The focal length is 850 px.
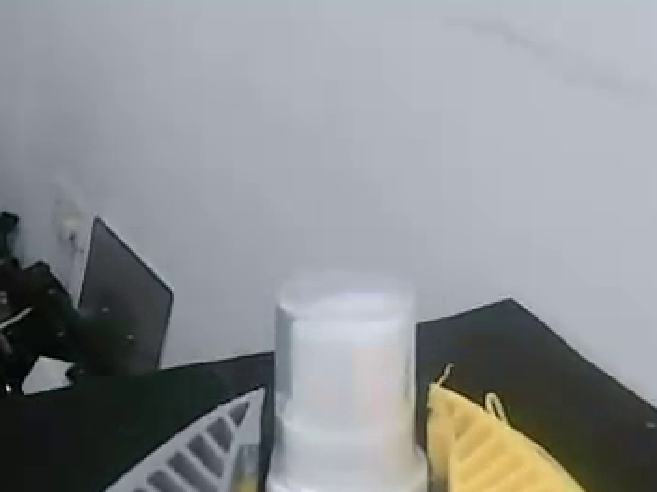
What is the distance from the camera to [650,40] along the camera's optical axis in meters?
0.68

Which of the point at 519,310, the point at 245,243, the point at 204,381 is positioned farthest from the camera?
the point at 245,243

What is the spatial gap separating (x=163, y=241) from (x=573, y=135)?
0.74m

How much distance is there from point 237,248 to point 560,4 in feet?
1.92

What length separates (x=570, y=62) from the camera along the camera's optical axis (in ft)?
2.42

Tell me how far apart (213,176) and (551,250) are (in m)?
0.56

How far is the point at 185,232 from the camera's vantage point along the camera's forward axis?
4.150 ft

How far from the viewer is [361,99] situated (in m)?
0.95

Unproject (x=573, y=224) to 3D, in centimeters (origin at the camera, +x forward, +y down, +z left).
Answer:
(75.6, -2.0, -22.3)

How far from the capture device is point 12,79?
1556 mm

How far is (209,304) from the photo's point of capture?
49.06 inches

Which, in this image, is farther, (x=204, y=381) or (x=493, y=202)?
(x=493, y=202)

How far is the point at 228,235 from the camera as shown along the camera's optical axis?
1.19 meters

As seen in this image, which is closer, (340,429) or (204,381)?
(340,429)

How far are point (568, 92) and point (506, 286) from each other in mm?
198

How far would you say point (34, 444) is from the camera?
50.3cm

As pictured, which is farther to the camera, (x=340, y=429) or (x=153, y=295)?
(x=153, y=295)

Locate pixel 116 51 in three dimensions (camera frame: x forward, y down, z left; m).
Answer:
(1.313, -0.291, 0.315)

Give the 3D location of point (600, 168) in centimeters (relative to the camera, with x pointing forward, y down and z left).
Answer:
(72.8, -6.8, -23.7)

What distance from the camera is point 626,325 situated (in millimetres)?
727

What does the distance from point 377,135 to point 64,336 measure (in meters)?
0.88

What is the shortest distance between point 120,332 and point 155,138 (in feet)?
1.18

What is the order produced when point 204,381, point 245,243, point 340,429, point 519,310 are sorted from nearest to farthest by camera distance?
point 340,429 < point 204,381 < point 519,310 < point 245,243
